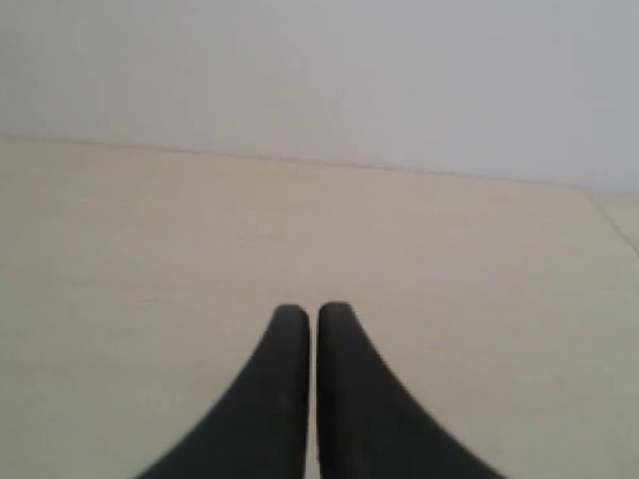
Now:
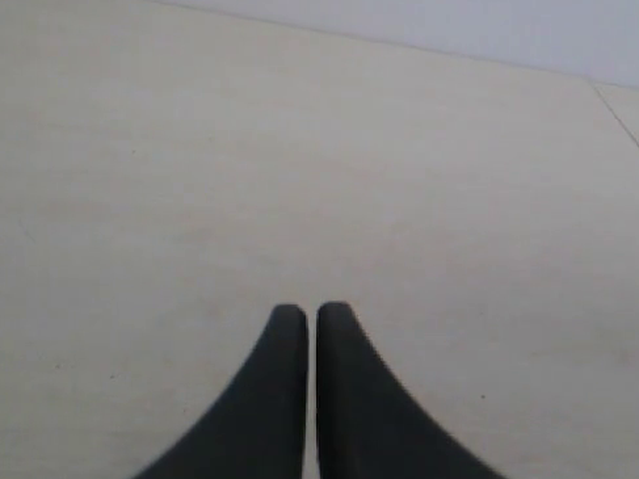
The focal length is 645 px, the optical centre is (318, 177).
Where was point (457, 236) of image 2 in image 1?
[470, 364]
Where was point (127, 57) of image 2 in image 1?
[140, 209]
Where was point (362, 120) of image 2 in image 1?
[367, 250]
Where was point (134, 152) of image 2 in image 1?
[148, 304]
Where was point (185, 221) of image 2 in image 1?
[200, 371]
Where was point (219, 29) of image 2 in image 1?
[226, 173]
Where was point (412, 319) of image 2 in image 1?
hidden
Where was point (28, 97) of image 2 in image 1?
[47, 259]
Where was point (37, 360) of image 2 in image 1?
out of view
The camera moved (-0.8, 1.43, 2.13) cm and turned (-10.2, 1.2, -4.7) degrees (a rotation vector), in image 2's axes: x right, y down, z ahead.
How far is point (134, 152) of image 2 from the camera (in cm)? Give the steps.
In image 1: (148, 304)
Lens distortion: small
With the camera's turn undone = (148, 304) rotated by (10.2, -1.2, 4.7) degrees = (131, 173)
Disparity in y = 173 − 152 = 21 px
Pixels from centre = 173 − 177 = -4 px
Depth = (focal length × move down − pixels from centre × move ahead) ÷ disparity = (645 × 1.43 − (-4) × 2.13) ÷ 21 = (922.35 − (-8.52)) ÷ 21 = 930.87 ÷ 21 = 44.3 cm
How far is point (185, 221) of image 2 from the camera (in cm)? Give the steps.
In image 1: (200, 371)
Lens distortion: small
With the camera's turn undone = (200, 371) rotated by (10.2, -1.2, 4.7) degrees = (180, 241)
Disparity in y = 241 − 221 = 20 px
Pixels from centre = 241 − 177 = 64 px
Depth = (focal length × move down − pixels from centre × move ahead) ÷ disparity = (645 × 1.43 − 64 × 2.13) ÷ 20 = (922.35 − 136.32) ÷ 20 = 786.03 ÷ 20 = 39.3 cm
